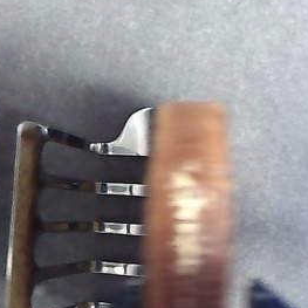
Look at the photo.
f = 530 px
Is pixel [13, 67] more remote from the camera than pixel [210, 184]?
=> Yes.
Please report the distance between the lens and pixel [167, 211]. (in mm) Digits only.
=> 98
Distance of pixel [33, 96] from the lens in mm? Digits only.
=> 275
